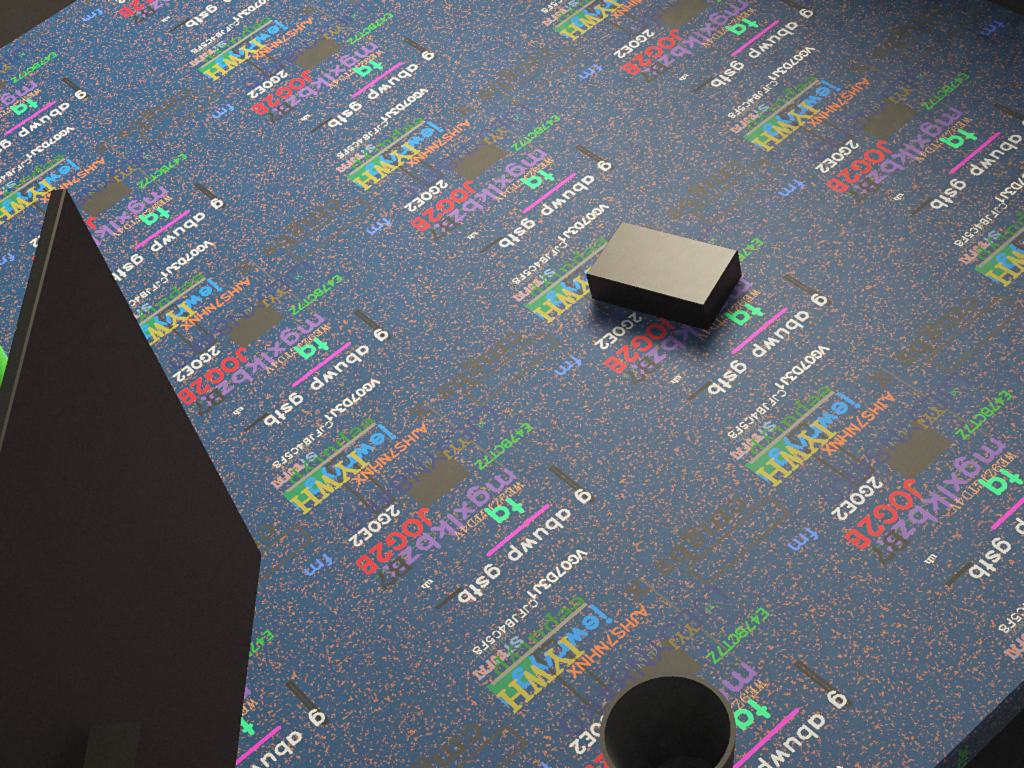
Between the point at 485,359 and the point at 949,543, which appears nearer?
the point at 949,543

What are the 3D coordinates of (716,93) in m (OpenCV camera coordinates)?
(0.167, -0.237, 1.448)

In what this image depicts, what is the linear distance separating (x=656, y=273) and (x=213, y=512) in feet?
1.34

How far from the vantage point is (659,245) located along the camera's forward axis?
4.295 feet

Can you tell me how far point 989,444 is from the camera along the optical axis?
3.832 feet

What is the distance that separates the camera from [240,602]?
3.485 feet

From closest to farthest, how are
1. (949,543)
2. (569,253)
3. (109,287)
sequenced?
(109,287)
(949,543)
(569,253)

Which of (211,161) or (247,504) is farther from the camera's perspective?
(211,161)

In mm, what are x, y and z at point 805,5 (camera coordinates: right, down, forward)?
(247, -319, 1498)

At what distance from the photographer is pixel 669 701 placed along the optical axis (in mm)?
1029

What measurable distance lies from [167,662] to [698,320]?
0.51 meters

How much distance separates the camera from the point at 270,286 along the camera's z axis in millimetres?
1406

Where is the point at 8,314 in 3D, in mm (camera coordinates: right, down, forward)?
(-410, -57, 1448)

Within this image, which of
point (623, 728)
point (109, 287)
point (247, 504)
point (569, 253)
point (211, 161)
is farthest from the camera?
point (211, 161)

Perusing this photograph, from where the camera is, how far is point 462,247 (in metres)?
1.39

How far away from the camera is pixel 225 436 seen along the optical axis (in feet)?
4.30

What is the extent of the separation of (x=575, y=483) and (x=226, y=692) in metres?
0.31

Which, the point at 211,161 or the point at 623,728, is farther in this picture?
the point at 211,161

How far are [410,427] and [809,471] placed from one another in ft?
0.95

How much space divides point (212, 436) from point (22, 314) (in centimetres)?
49.5

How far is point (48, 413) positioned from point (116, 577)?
101 millimetres

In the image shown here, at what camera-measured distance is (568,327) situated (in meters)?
1.31

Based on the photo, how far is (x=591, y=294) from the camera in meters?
1.32
